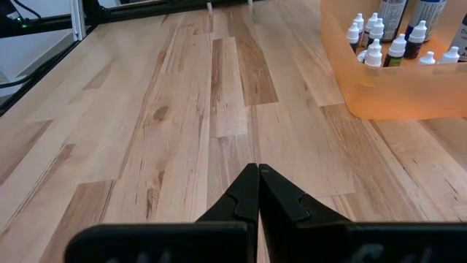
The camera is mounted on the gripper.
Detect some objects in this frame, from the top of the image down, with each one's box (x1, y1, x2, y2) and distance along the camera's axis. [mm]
- orange plastic bin: [321, 0, 467, 119], 229 mm
- small dropper bottle: [361, 12, 378, 48], 340 mm
- small dropper bottle: [353, 13, 365, 43], 348 mm
- small dropper bottle: [368, 18, 385, 45], 336 mm
- small dropper bottle: [404, 20, 428, 58], 317 mm
- small dropper bottle: [346, 23, 359, 53], 341 mm
- small dropper bottle: [383, 34, 406, 67], 300 mm
- small dropper bottle: [439, 46, 460, 64], 255 mm
- small dropper bottle: [365, 47, 382, 67], 280 mm
- small dropper bottle: [418, 51, 436, 65], 252 mm

